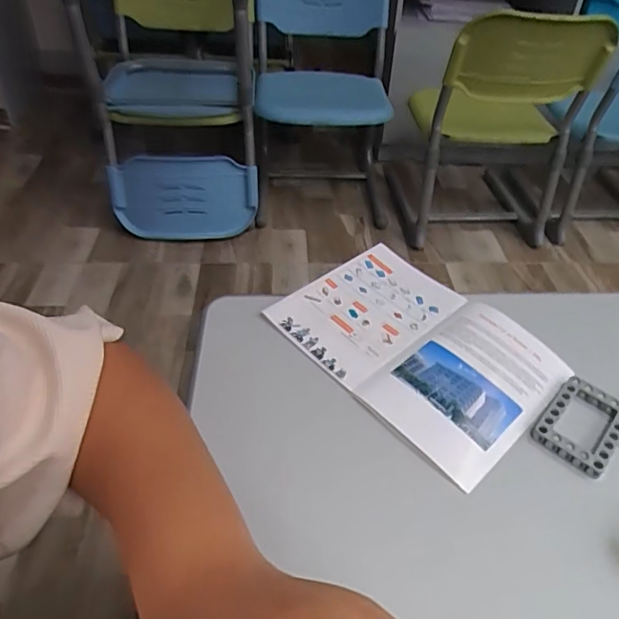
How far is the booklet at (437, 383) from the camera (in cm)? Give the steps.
Endpoints: (319, 277), (514, 444)
Real size ≈ 21.3 cm
Apparent size = sqrt((514 - 319)^2 + (444 - 277)^2) = 257 px
Focal length ≈ 540 px
Depth = focal length * real size / apparent size = 540 * 21.3 / 257 = 44.8 cm
